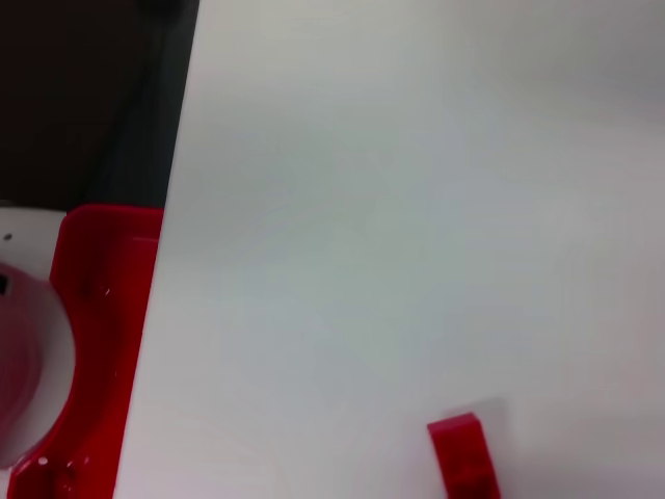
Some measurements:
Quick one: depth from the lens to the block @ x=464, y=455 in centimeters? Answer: 19.6 cm
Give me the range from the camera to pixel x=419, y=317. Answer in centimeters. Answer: 21.6 cm
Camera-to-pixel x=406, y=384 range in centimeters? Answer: 21.1 cm
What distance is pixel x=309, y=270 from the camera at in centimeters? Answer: 22.4 cm
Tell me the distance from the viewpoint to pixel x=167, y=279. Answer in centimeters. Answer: 22.8 cm
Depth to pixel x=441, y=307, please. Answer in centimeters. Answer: 21.6 cm
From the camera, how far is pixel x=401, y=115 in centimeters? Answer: 23.7 cm
